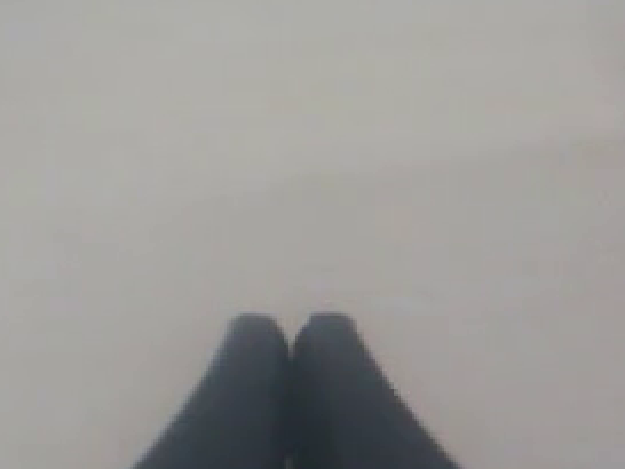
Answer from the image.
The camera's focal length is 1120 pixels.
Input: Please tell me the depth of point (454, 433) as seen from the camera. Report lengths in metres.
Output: 0.354
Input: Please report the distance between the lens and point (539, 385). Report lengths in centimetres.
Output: 36.7
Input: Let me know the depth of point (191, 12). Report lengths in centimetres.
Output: 57.7
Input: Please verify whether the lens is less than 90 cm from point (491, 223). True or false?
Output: True
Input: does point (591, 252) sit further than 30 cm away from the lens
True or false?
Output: True
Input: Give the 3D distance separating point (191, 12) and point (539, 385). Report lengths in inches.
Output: 11.7
